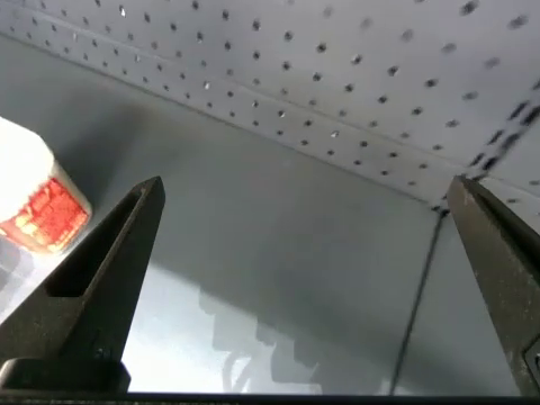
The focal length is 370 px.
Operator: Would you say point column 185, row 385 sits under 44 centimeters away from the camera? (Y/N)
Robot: Y.
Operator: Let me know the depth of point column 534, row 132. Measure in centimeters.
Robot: 23.1 centimeters.
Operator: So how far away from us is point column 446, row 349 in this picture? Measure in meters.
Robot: 0.262 meters.
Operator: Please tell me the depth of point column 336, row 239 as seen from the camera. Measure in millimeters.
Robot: 303 millimeters.
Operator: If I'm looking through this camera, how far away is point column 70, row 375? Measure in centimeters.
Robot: 6.5 centimeters.
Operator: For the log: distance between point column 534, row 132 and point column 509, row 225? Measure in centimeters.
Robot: 17.9 centimeters.
